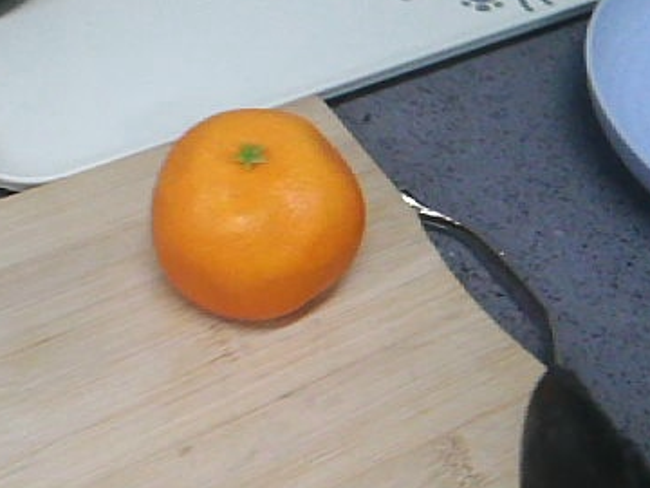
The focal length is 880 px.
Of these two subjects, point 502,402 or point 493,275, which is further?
point 493,275

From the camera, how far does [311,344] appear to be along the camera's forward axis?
1.016 ft

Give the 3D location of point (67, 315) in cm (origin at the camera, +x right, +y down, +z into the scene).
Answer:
(-9.2, 2.5, 30.8)

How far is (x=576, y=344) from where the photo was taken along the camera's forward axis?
337 mm

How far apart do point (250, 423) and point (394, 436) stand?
0.047m

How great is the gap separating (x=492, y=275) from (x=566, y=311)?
0.099 feet

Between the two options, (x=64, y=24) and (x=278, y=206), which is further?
(x=64, y=24)

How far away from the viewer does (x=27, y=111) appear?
39.3 centimetres

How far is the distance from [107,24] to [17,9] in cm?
4.8

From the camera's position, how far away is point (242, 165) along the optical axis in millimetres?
289

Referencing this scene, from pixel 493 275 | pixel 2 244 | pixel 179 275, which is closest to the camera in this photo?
pixel 179 275

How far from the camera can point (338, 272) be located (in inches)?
11.89

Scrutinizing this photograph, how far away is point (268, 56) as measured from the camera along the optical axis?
0.428 m

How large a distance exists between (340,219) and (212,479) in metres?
0.093

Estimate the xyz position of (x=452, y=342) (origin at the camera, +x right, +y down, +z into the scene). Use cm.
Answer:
(4.4, 3.5, 31.4)

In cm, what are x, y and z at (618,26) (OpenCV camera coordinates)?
(13.5, -10.0, 43.3)

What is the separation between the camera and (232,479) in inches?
10.79

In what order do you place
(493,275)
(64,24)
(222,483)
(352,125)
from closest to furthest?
(222,483), (493,275), (352,125), (64,24)

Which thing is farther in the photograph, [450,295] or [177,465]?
[450,295]

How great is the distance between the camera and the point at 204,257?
28.4 cm

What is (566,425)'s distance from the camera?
9.9 cm

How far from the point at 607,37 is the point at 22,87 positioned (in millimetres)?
269

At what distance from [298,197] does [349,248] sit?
0.087 ft
